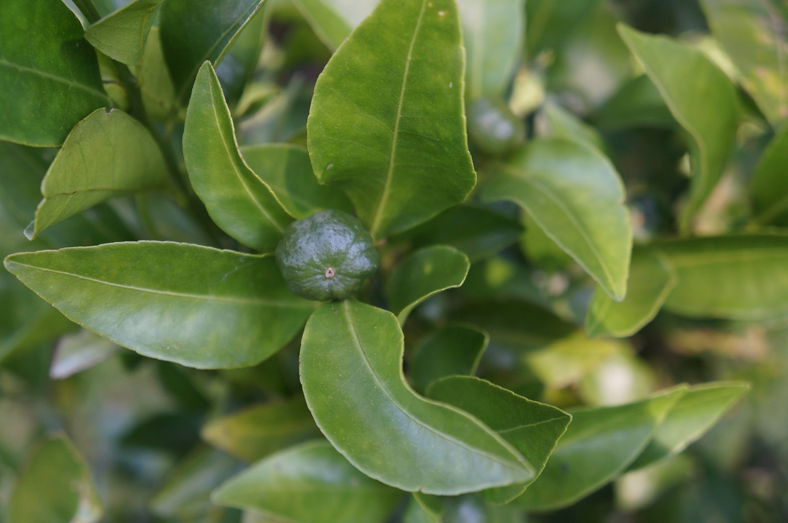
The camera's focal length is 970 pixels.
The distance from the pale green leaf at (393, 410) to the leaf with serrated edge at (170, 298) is 6 cm.
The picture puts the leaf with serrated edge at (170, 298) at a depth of 22 cm.
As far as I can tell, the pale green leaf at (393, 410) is 20 cm from the camera.
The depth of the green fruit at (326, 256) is 22 cm.
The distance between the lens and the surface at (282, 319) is 24 cm.
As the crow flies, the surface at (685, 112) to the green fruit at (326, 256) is 12 cm.
